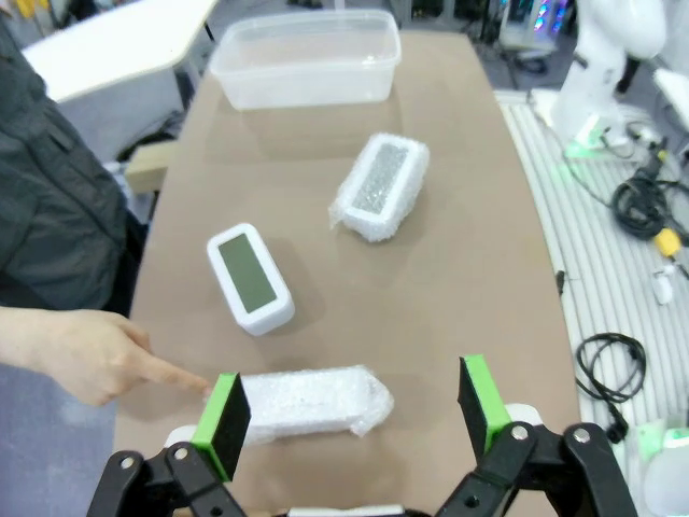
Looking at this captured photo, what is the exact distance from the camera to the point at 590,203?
2.359 ft

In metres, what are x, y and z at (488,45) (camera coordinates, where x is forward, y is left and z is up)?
(2.196, -0.927, 1.444)

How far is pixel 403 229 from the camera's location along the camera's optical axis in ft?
1.772

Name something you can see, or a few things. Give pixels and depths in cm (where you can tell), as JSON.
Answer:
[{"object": "bare white clock", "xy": [250, 276], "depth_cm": 46.4}, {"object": "clear plastic tub", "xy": [306, 58]}, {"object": "bubble-wrapped clock", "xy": [307, 403], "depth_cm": 36.2}]

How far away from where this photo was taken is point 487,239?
52.9 centimetres

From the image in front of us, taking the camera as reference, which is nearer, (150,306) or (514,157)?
(150,306)

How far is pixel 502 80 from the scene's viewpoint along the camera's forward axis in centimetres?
206.9

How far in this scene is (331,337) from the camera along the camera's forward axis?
18.61 inches

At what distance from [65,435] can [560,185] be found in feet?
6.332

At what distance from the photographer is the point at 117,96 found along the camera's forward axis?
7.389ft

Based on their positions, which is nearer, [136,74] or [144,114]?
[136,74]

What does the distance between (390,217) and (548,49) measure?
2.551m

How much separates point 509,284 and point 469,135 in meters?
0.281

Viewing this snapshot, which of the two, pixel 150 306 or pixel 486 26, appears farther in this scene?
pixel 486 26

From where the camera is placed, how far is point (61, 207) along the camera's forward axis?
1.608 ft

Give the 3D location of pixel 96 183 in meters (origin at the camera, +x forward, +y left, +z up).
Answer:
(0.581, 0.444, 0.142)

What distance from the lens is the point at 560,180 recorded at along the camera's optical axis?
74.6 centimetres

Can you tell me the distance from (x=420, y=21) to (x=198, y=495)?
8.943 feet
